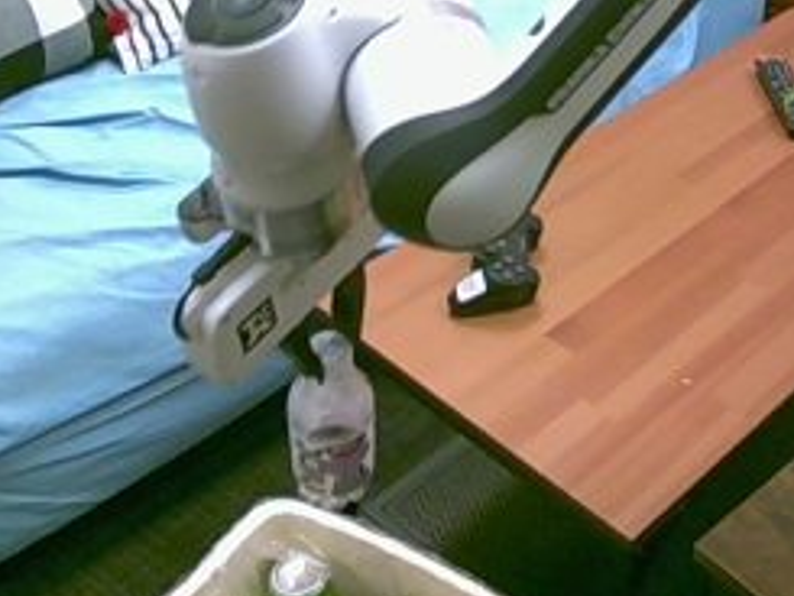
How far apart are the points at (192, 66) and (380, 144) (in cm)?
11.4
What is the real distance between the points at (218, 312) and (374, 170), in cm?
16.7
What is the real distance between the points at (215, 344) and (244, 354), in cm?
2.9
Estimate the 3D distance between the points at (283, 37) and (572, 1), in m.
0.16
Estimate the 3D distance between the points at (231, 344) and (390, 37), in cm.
22.7
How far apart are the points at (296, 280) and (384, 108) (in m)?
0.19
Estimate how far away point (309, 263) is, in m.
0.84
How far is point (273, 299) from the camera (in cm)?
82.1
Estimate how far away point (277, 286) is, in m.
0.82
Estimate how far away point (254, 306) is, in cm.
80.8
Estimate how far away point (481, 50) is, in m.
0.73
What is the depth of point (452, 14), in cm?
73.8
